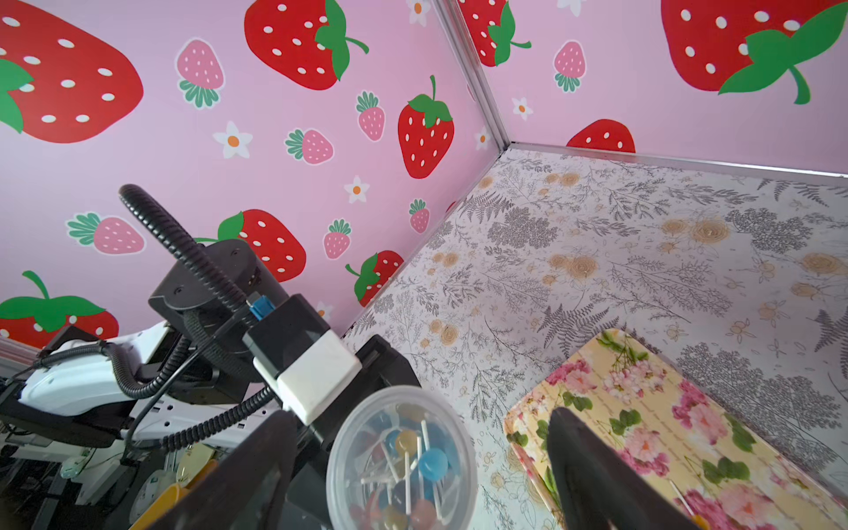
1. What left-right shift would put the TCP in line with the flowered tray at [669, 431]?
Roughly 28.5 cm right for the flowered tray.
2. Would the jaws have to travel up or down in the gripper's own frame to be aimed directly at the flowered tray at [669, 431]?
Shift down.
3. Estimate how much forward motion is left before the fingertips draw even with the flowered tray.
Around 16.1 cm forward.
